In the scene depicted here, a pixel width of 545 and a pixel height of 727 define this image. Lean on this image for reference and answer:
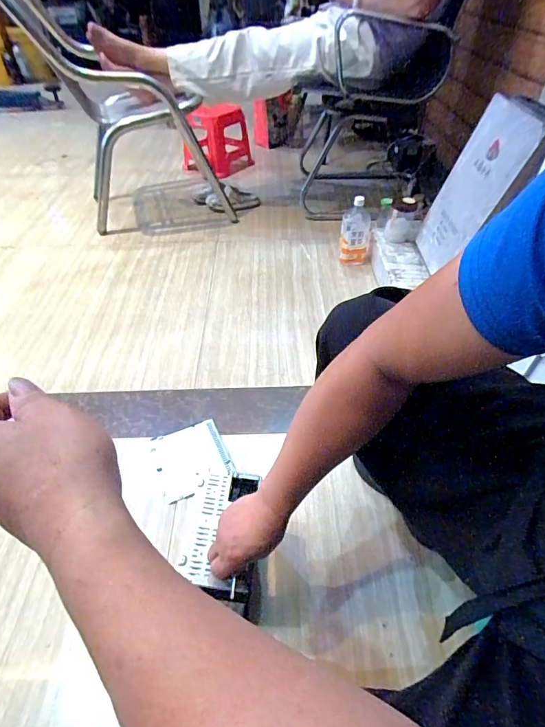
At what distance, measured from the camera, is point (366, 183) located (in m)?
2.108

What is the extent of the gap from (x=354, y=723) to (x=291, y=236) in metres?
1.706

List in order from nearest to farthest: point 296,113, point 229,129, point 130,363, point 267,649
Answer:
point 267,649 → point 130,363 → point 229,129 → point 296,113

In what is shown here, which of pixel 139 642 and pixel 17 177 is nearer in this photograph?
pixel 139 642

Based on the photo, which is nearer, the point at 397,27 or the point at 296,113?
the point at 397,27

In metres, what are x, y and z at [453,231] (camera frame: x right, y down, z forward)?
(0.531, -0.377, 1.183)

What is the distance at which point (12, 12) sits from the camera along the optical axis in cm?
120.1

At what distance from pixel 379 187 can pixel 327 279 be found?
1.000m

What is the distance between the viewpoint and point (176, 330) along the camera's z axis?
1.232 meters

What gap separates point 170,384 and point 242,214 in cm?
104.3

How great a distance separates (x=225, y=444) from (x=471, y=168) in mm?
1024

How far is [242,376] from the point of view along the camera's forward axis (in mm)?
1070

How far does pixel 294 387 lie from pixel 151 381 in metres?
0.390

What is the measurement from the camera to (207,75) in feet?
4.928

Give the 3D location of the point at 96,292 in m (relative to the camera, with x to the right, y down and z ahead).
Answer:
(-0.607, -0.236, 1.376)

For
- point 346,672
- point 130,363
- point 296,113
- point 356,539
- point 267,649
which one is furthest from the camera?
point 296,113

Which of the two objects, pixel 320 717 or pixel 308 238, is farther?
pixel 308 238

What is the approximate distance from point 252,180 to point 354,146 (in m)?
0.720

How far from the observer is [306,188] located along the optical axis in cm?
197.2

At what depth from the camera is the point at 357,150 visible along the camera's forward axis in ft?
7.929

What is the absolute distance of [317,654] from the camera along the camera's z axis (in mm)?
597

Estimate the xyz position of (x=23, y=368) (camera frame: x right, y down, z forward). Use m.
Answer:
(-0.719, 0.022, 1.132)

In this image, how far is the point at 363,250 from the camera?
4.815ft
